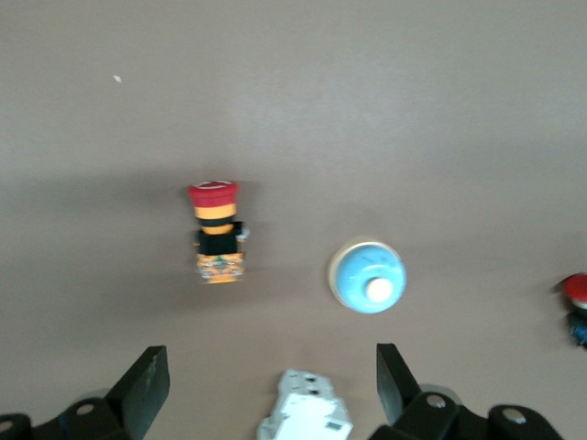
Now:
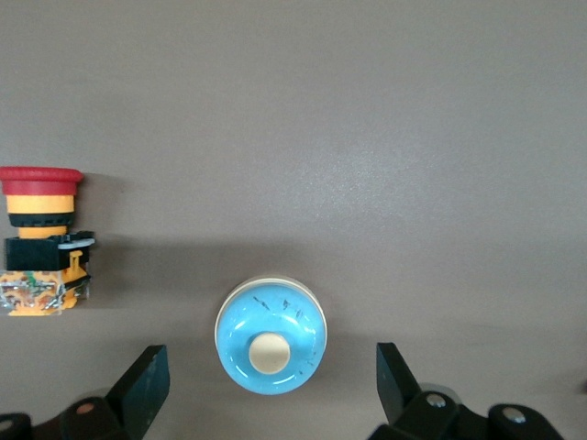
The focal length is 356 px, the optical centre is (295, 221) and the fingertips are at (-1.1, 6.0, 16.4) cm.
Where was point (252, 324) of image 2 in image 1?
[364, 274]
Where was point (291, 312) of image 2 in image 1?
[386, 263]
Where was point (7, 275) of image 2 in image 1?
[206, 258]
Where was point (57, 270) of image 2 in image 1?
[236, 253]
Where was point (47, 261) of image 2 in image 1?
[229, 247]
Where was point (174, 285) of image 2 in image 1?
[301, 251]
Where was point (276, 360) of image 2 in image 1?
[383, 293]
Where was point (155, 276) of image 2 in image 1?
[288, 246]
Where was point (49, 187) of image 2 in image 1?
[224, 200]
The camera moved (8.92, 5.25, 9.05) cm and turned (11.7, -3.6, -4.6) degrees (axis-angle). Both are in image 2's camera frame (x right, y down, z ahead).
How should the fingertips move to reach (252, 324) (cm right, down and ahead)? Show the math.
Match in image 1: (364, 274)
Lens distortion: small
Corrected for the turn = (364, 274) rotated by (-11.7, 3.6, 4.6) degrees = (384, 360)
Disparity in x = 384 - 252 = 132 px
Pixels from centre = 384 - 295 = 89 px
Depth = (focal length · move right - pixels from centre · move ahead) / disparity = (356 · 8.92 - 89 · 9.05) / 132 = (3175.52 - 805.45) / 132 = 2370.07 / 132 = 18.0 cm
Right of the camera = (x - centre x) · depth / focal length = (252 - 295) · 18.0 / 356 = -2.2 cm
Down from the camera = (y - centre y) · depth / focal length = (324 - 221) · 18.0 / 356 = 5.2 cm
Offset = (right, down, depth) - fingertips = (-2.2, 5.2, 18.0) - (-1.1, 6.0, 16.4) = (-1.1, -0.8, 1.6) cm
Between the fingers? no
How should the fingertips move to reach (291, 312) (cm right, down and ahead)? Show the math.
Match in image 1: (386, 263)
Lens distortion: small
Corrected for the turn = (386, 263) rotated by (-11.7, 3.6, 4.6) degrees = (408, 350)
Disparity in x = 408 - 291 = 117 px
Pixels from centre = 408 - 295 = 113 px
Depth = (focal length · move right - pixels from centre · move ahead) / disparity = (356 · 8.92 - 113 · 9.05) / 117 = (3175.52 - 1022.65) / 117 = 2152.87 / 117 = 18.4 cm
Right of the camera = (x - centre x) · depth / focal length = (291 - 295) · 18.4 / 356 = -0.2 cm
Down from the camera = (y - centre y) · depth / focal length = (312 - 221) · 18.4 / 356 = 4.7 cm
Offset = (right, down, depth) - fingertips = (-0.2, 4.7, 18.4) - (-1.1, 6.0, 16.4) = (0.9, -1.3, 2.0) cm
Between the fingers? no
